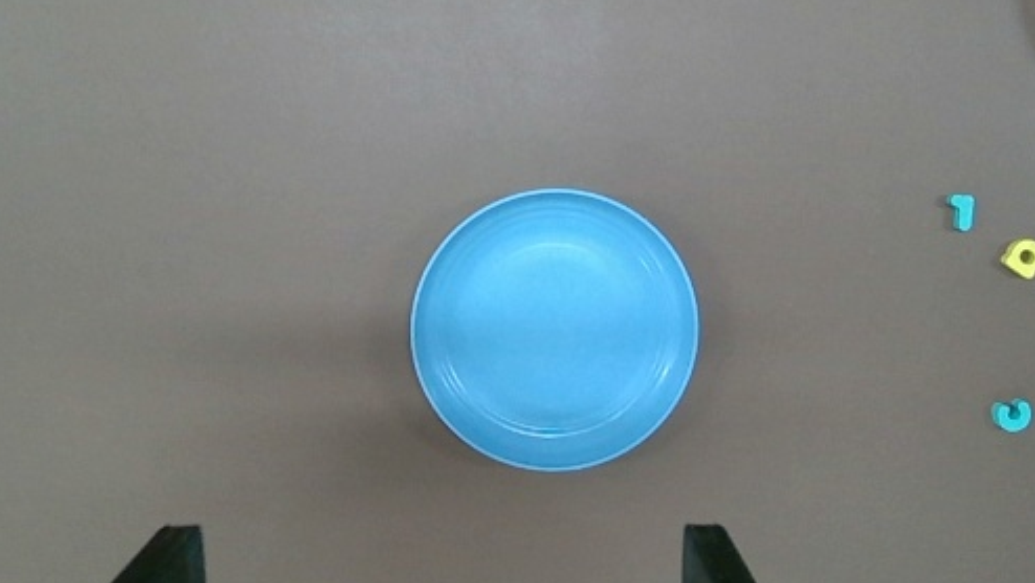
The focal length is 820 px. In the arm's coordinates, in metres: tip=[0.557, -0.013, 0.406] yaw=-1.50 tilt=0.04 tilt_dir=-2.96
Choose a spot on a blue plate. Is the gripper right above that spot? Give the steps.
Blue plate: at (554, 311)
Where the gripper would land: (479, 249)
Gap right in the picture ≈ 0.051 m
Gap up in the picture ≈ -0.045 m
Picture right, in the arm's axes = (cos(yaw), sin(yaw)) = (cos(-1.50), sin(-1.50)) = (0.071, -0.997)
Picture up, in the arm's axes = (-sin(yaw), cos(yaw)) = (0.997, 0.071)
Move = gap right × picture right + gap up × picture up = 0.051 × (0.071, -0.997) + (-0.045) × (0.997, 0.071) = (-0.041, -0.054) m
Goal = tip + move = (0.557, -0.013) + (-0.041, -0.054) = (0.516, -0.067) m
Distance to move = √((-0.041)² + (-0.054)²) = 0.068 m
Lined up (within 0.02 m)? 0.068 ≥ 0.02, so no
